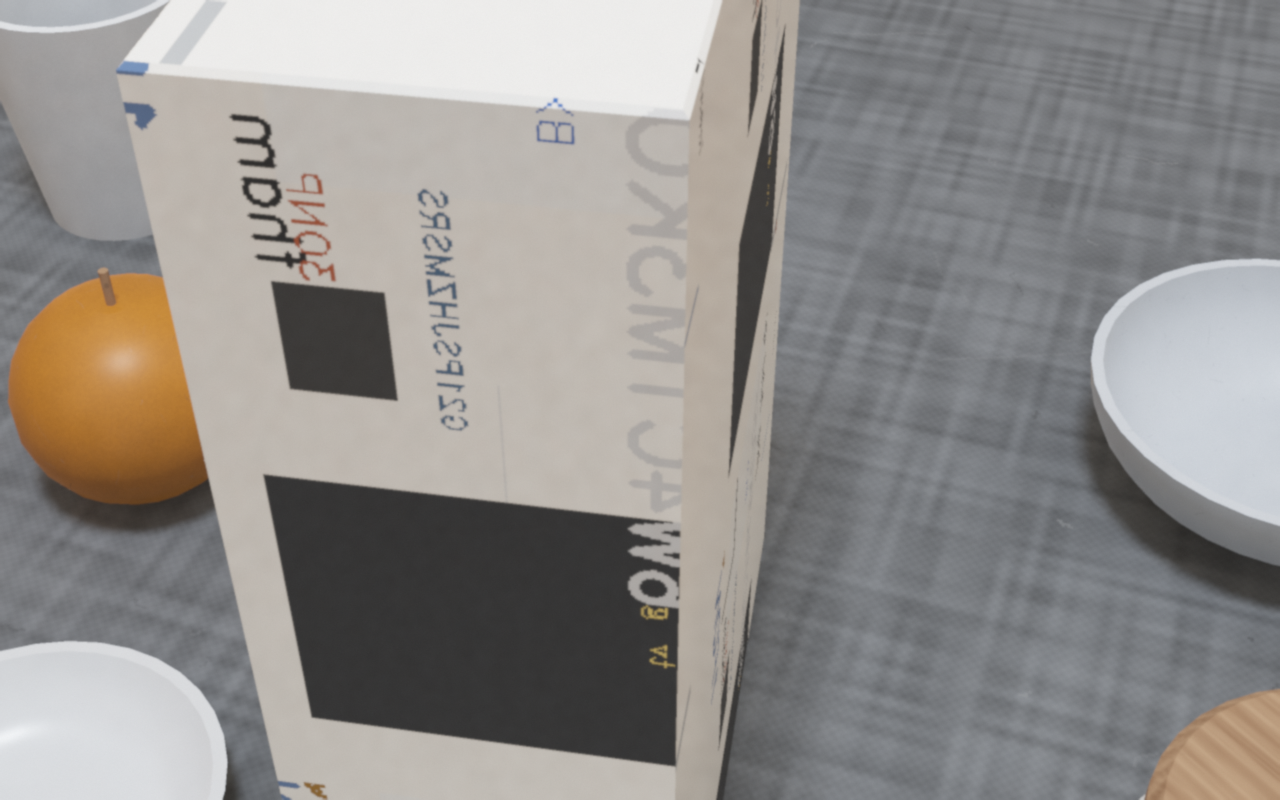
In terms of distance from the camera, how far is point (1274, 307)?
0.48 m

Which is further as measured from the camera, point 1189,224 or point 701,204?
point 1189,224

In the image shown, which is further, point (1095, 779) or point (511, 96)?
point (1095, 779)

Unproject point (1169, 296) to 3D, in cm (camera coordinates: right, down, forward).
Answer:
(14.8, -2.9, 47.7)

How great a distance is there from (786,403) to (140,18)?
218mm

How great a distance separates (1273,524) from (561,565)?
24.2cm

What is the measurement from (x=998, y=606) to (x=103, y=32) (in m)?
0.30

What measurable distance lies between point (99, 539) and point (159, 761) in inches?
3.27

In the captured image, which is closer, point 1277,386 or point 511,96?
point 511,96

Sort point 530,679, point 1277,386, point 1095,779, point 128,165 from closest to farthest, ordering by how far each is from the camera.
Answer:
point 530,679, point 1095,779, point 1277,386, point 128,165

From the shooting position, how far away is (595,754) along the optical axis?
0.24m

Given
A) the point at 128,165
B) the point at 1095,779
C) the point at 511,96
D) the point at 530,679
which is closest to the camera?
the point at 511,96

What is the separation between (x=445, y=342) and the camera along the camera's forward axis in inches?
7.80

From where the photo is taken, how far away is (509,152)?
17.9 centimetres

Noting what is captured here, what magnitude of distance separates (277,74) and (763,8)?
97mm

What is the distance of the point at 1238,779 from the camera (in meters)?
0.23

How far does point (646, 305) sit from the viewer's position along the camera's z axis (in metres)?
0.19

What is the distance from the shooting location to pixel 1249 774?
0.760 feet

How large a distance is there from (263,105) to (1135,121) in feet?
1.57

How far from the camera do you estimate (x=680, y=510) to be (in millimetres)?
210

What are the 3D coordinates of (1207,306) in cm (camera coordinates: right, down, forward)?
(16.1, -2.6, 48.3)

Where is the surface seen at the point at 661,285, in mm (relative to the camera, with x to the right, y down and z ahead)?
(2, -13, 188)

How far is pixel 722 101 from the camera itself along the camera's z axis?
0.21 meters
